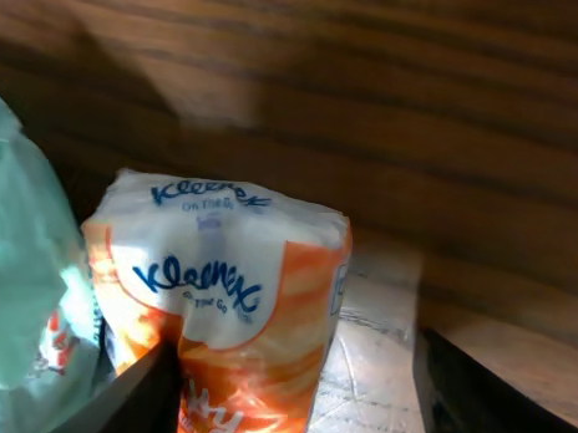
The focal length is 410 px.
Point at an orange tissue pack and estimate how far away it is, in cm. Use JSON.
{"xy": [226, 299], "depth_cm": 7.9}
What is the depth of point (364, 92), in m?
0.09
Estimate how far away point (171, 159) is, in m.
0.10
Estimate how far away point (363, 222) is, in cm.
9.5
